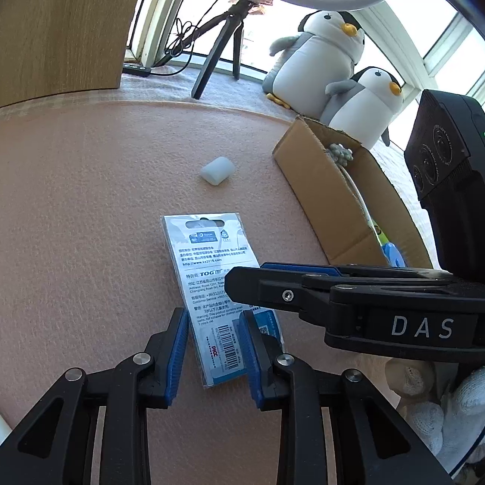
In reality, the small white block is 2.1 centimeters wide.
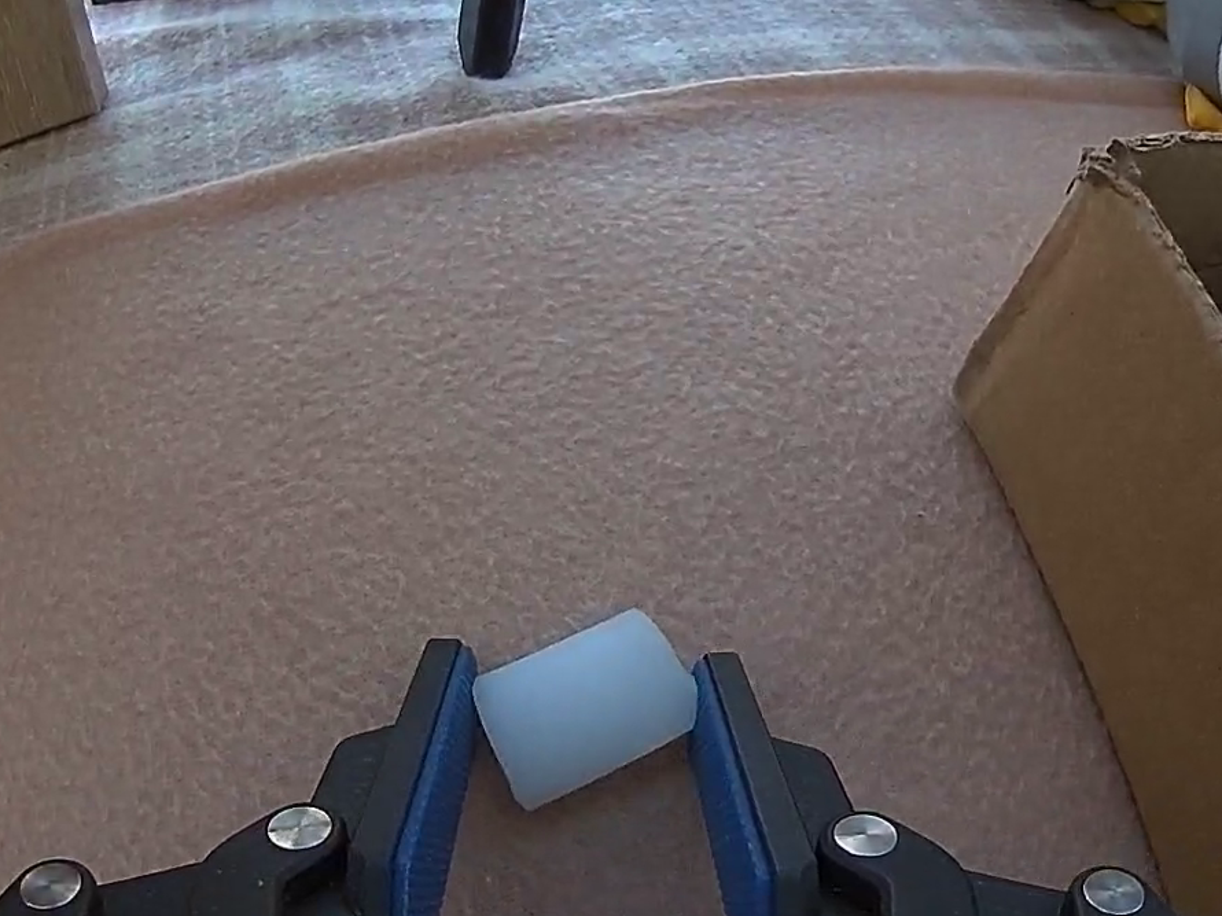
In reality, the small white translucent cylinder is 2.1 centimeters wide.
